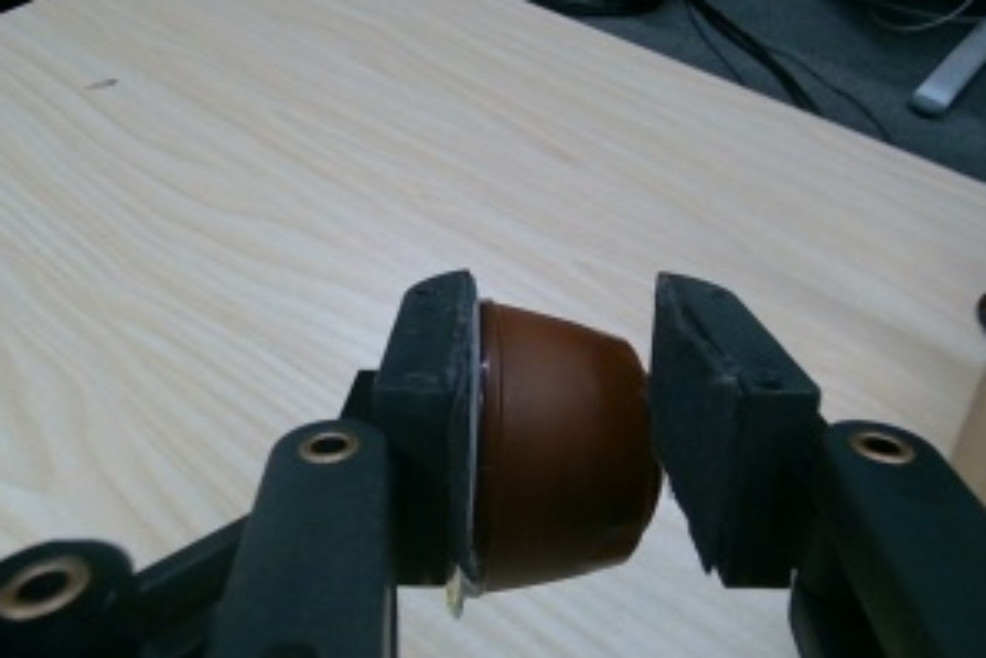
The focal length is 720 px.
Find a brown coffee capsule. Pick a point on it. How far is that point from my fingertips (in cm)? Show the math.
Where the fingertips would meet: at (558, 325), depth ≈ 11.2 cm
Brown coffee capsule: at (567, 481), depth ≈ 9.3 cm
Forward = object depth - fingertip depth = 9.3 - 11.2 = -1.9 cm
Right of the fingertips ≈ 0.0 cm
Down from the fingertips ≈ 1.9 cm
Straight-line distance = sqrt(forward^2 + right^2 + down^2) = sqrt((-1.9)^2 + 0.0^2 + 1.9^2) = 2.7 cm
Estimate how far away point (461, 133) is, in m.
0.363
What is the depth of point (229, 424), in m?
0.251
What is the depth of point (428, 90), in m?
0.386
